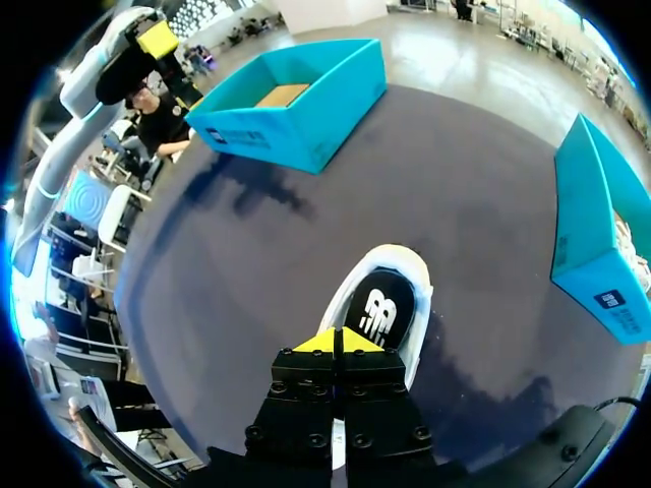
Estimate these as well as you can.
From where this photo was taken, how far away is the dark insole located at (382, 306), in centimeters? Answer in a sentence.
Answer:
The dark insole located at (382, 306) sits 16.0 centimetres from the camera.
From where this photo was taken, how far away is the point at (467, 280), in centimeters? Answer in a sentence.
Answer:
The point at (467, 280) sits 23.5 centimetres from the camera.
From where this photo was taken, how far away is the point at (411, 170), in centimeters? Answer in a sentence.
Answer:
The point at (411, 170) sits 30.2 centimetres from the camera.
From where this photo was taken, how far away is the point at (388, 264), in centimeters? Answer in a sentence.
Answer:
The point at (388, 264) sits 15.2 centimetres from the camera.
From where this photo was taken, how far away is the point at (166, 277), in centimeters? Answer in a sentence.
Answer:
The point at (166, 277) sits 36.4 centimetres from the camera.
